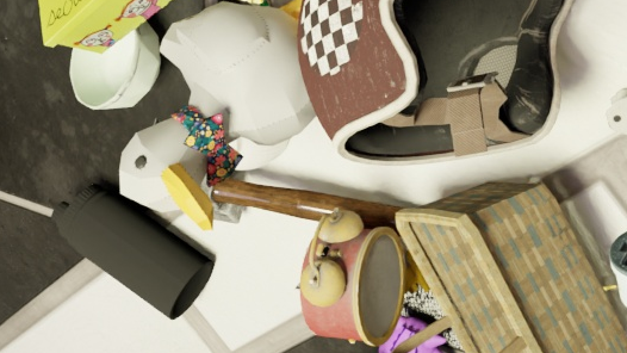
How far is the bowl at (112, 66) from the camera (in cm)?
119.8
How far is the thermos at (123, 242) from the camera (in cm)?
133.4
